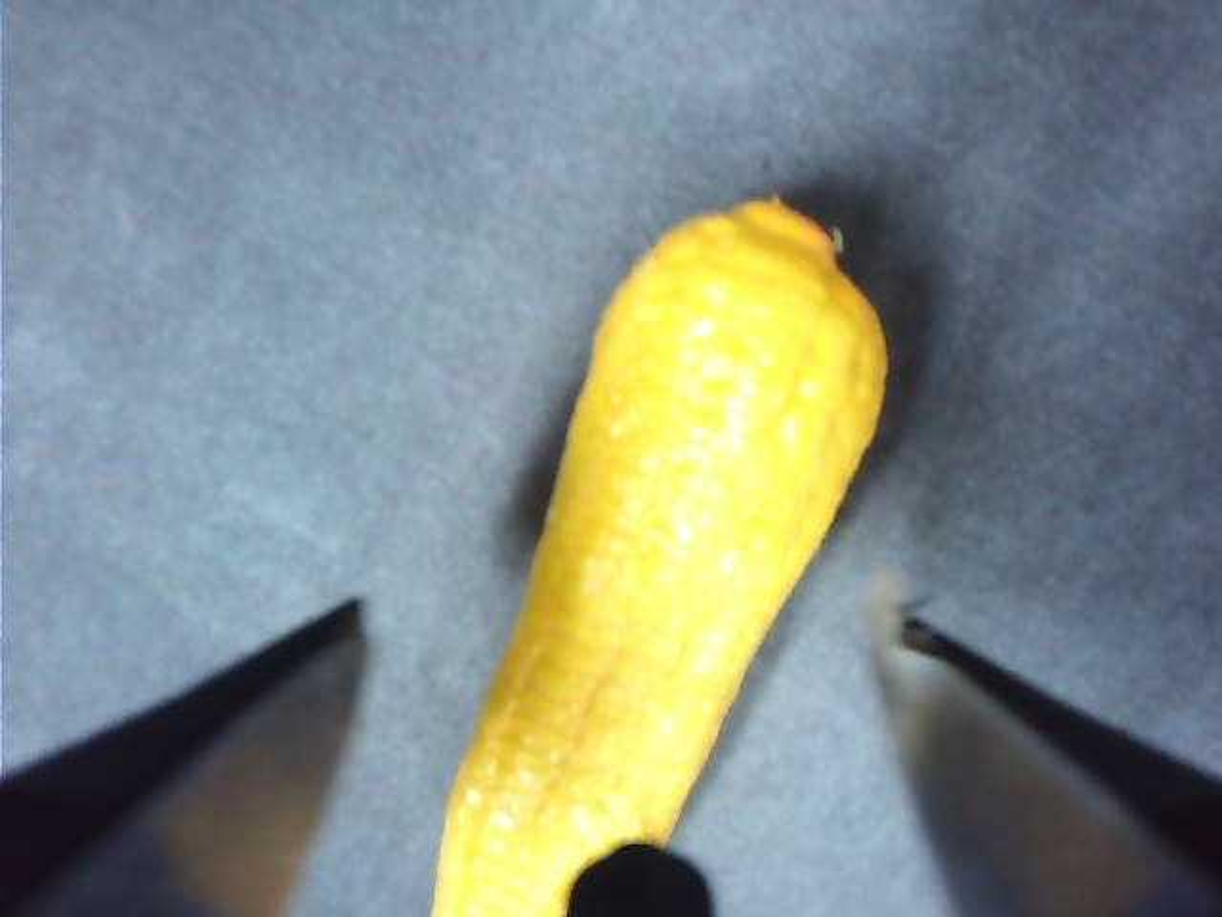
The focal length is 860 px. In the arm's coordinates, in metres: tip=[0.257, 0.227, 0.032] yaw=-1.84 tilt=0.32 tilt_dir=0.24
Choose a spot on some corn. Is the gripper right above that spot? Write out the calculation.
Corn: pixel (669, 575)
Where the gripper would land: (625, 622)
Gap right in the image ~ 0.008 m
Gap up in the image ~ 0.013 m
Image right, in the arm's axes = (cos(yaw), sin(yaw)) = (cos(-1.84), sin(-1.84)) = (-0.266, -0.964)
Image up, in the arm's axes = (-sin(yaw), cos(yaw)) = (0.964, -0.266)
Move = gap right * image right + gap up * image up = 0.008 * (-0.266, -0.964) + 0.013 * (0.964, -0.266) = (0.010, -0.011) m
New position = tip + move = (0.257, 0.227) + (0.010, -0.011) = (0.267, 0.216) m
Length of the move = sqrt(0.010**2 + (-0.011)**2) = 0.015 m
Lined up (within 0.02 m)? 0.015 < 0.02, so yes
